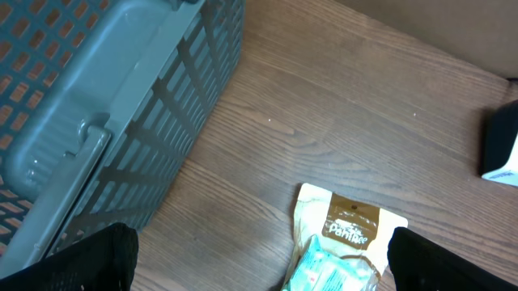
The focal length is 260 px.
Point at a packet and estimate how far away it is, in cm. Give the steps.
Location: (344, 227)
Edges: (293, 236), (385, 267)
Size in the image = sqrt((385 - 293)^2 + (267 - 236)^2) = 97 px
Real size: about 12.7 cm
Depth = focal length * real size / size in the image = 260 * 12.7 / 97 = 34.0 cm
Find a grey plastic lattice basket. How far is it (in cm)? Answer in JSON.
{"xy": [117, 67], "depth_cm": 42.0}
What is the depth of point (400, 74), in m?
0.446
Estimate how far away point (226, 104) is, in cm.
43.2
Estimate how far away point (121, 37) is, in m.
0.431
